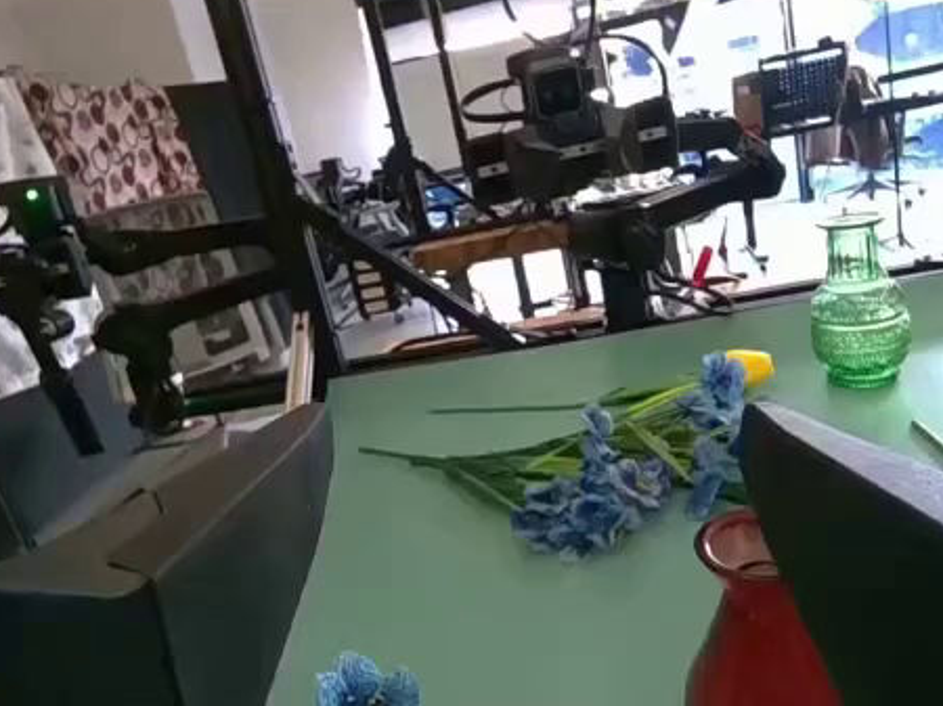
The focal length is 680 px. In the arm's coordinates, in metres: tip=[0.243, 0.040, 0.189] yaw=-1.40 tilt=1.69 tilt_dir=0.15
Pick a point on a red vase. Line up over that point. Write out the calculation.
Red vase: at (759, 667)
Going straight down, the gripper lands: below the image
Error right in the image ≈ 0.053 m
Error up in the image ≈ 0.097 m
Image right, in the arm's axes = (cos(yaw), sin(yaw)) = (cos(-1.40), sin(-1.40)) = (0.170, -0.985)
Image up, in the arm's axes = (-sin(yaw), cos(yaw)) = (0.985, 0.170)
Move = error right × image right + error up × image up = 0.053 × (0.170, -0.985) + 0.097 × (0.985, 0.170) = (0.105, -0.036) m
New position = tip + move = (0.243, 0.040) + (0.105, -0.036) = (0.348, 0.004) m
Distance to move = √(0.105² + (-0.036)²) = 0.111 m
Lined up already (within 0.02 m)? 0.111 ≥ 0.02, so no
